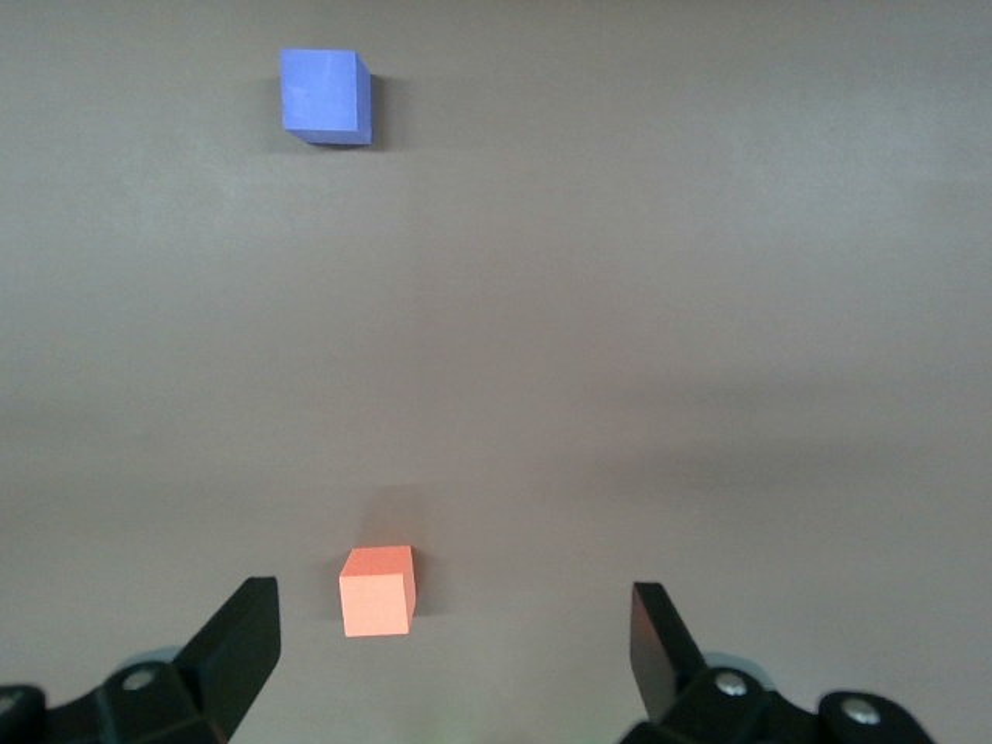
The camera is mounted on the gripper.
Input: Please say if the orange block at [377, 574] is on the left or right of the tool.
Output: left
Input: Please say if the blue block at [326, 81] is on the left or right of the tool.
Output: left
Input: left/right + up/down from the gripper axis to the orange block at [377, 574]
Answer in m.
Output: 0.101 metres to the left, 0.173 metres down
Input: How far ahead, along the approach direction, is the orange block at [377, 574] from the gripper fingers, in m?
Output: 0.381 metres
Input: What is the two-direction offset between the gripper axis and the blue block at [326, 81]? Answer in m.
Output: 0.124 metres to the left, 0.255 metres up
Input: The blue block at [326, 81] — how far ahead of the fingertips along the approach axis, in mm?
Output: 342 millimetres
